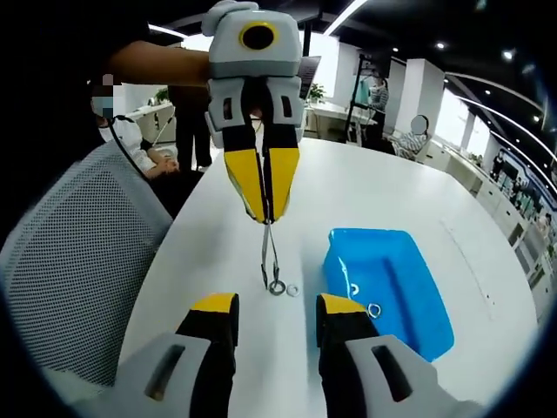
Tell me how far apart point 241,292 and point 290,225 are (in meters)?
0.13

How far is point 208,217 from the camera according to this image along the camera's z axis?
27.1 cm

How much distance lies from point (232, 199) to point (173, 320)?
21.6 centimetres

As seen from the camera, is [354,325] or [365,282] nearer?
[354,325]

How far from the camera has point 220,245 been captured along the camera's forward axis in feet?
0.76

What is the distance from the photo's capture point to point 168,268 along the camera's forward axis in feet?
0.62

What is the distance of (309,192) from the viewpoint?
0.36 meters

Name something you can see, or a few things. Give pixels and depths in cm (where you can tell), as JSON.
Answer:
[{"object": "washer", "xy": [277, 288], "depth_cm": 19.2}, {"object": "table", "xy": [213, 248], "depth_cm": 22.5}, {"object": "tweezers", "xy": [268, 248]}]

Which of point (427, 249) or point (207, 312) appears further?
point (427, 249)

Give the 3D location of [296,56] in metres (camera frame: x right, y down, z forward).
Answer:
(0.014, -0.130, 0.111)

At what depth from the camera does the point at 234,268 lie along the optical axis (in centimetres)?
20.7

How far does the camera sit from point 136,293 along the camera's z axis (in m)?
0.17

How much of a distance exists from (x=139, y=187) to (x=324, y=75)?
4329 mm

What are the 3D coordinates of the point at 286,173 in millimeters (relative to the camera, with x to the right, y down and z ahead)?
(4, -25, 114)

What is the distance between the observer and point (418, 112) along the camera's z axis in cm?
263.2

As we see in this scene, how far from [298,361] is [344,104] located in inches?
173.79

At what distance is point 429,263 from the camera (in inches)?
9.01

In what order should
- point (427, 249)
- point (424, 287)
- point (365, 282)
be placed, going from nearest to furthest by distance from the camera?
1. point (424, 287)
2. point (365, 282)
3. point (427, 249)
